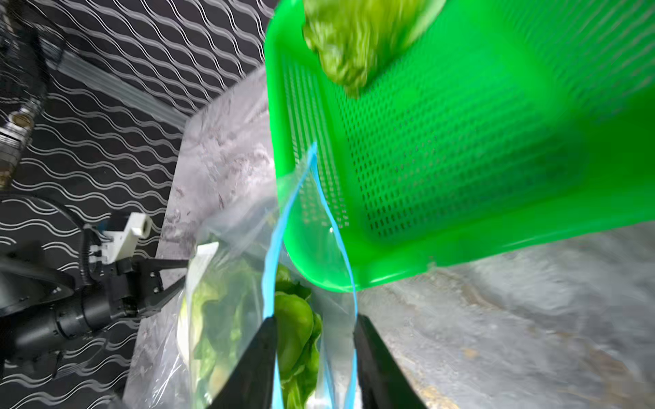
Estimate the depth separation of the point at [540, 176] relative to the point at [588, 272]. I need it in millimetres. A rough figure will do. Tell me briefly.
Something like 24 mm.
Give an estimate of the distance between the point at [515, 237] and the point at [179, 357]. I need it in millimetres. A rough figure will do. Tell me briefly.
Looks like 550 mm.
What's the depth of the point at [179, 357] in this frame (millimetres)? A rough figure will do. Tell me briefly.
Roughly 436 mm from the viewpoint.
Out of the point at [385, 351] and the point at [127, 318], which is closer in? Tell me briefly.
Should be the point at [385, 351].
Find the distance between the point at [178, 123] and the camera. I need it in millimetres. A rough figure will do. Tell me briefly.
The point at [178, 123] sits about 783 mm away.
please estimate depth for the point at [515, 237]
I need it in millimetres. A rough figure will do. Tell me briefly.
118 mm from the camera.
